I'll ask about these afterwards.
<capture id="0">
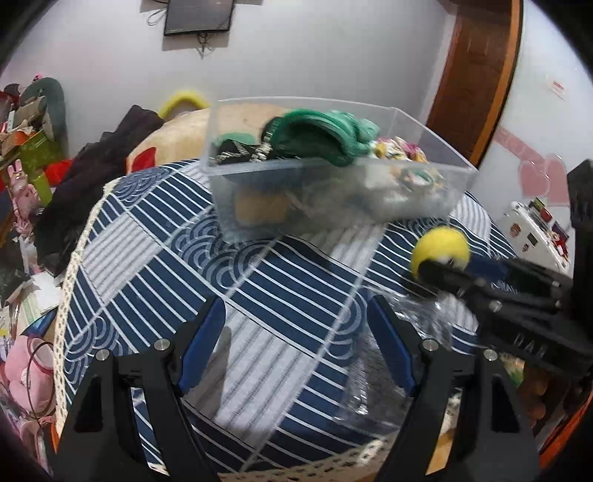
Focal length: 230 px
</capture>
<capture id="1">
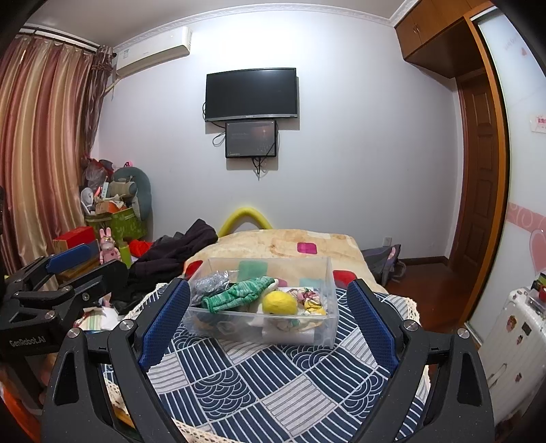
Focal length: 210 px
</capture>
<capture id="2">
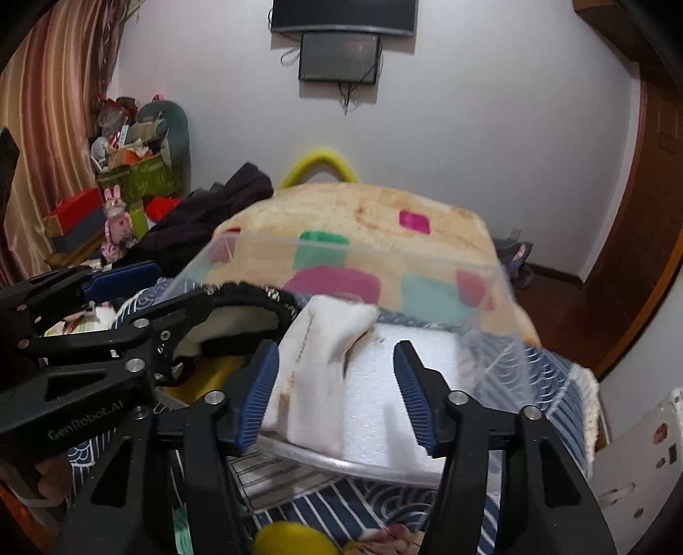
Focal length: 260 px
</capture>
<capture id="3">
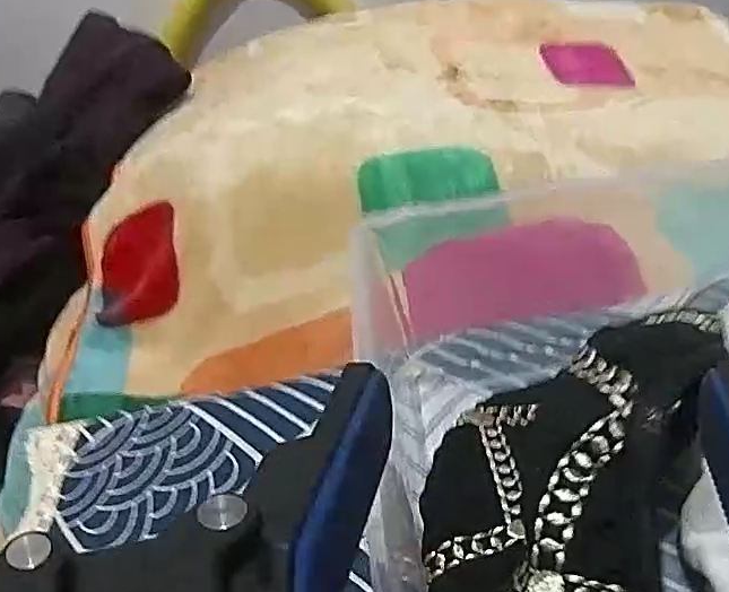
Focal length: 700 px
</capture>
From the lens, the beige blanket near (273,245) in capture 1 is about 0.897 metres away.
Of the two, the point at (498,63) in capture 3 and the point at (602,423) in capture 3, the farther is the point at (498,63) in capture 3.
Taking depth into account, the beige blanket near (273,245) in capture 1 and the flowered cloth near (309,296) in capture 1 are 0.582 metres apart.
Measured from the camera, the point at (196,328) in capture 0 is 0.082 metres away.
